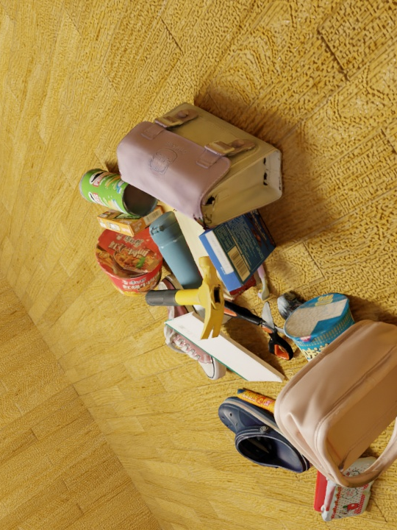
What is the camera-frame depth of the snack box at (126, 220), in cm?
129.6
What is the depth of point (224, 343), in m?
1.242
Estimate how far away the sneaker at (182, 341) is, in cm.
138.0
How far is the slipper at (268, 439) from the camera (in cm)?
133.8
